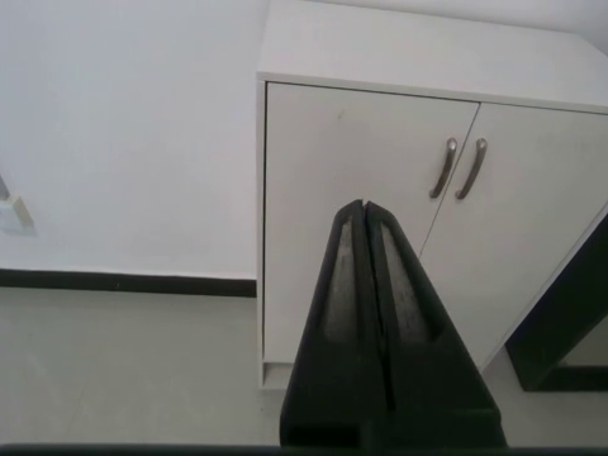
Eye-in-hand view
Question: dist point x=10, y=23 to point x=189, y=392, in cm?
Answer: Around 88.7 centimetres, point to point.

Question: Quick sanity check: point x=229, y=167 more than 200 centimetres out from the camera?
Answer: no

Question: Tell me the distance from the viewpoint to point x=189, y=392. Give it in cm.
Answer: About 110.2 centimetres.

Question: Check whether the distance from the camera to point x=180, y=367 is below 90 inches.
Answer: yes

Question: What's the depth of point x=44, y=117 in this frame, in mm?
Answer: Depth: 895 millimetres.

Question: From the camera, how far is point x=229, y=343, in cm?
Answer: About 119.5 centimetres.

